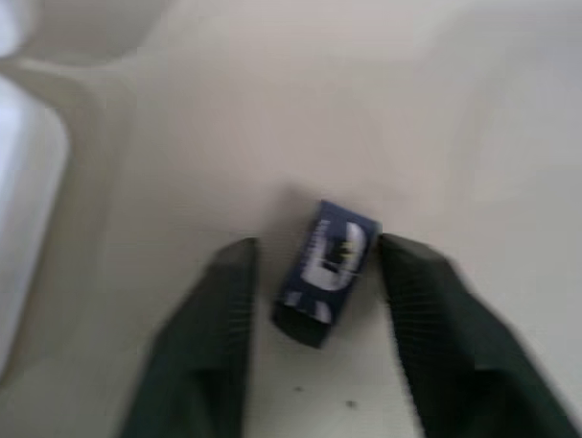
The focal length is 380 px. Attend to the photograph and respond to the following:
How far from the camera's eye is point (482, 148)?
0.331 ft

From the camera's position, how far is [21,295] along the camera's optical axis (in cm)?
8.9

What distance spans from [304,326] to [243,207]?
3.4 centimetres

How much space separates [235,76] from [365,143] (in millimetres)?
41

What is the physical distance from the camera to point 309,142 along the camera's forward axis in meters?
0.103

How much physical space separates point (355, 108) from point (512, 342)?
0.222ft

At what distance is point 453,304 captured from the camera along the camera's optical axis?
0.221 ft

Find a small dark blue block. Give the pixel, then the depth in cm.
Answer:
(327, 273), 8.6 cm

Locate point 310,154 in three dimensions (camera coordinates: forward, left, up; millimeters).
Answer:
(103, -5, 18)

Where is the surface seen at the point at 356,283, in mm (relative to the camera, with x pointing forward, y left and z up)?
(96, -17, -16)

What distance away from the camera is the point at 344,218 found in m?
0.088

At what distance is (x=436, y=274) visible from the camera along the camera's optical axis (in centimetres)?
7.3

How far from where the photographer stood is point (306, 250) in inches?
3.46

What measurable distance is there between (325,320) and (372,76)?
0.067 metres

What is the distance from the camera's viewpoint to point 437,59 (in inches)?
4.16
